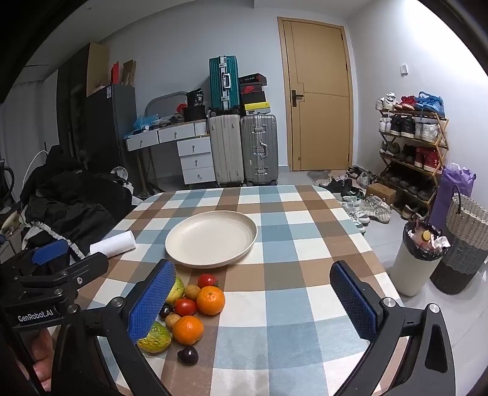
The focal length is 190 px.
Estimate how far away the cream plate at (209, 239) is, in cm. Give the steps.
Real size: about 19.2 cm
Edge pixels: (165, 247), (257, 232)
Size in pixels = sqrt((257 - 165)^2 + (247 - 232)^2) = 93 px
Depth = focal length * real size / size in pixels = 190 * 19.2 / 93 = 39.2 cm
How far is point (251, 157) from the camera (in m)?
1.758
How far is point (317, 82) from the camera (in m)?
1.803
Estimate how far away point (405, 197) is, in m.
1.175
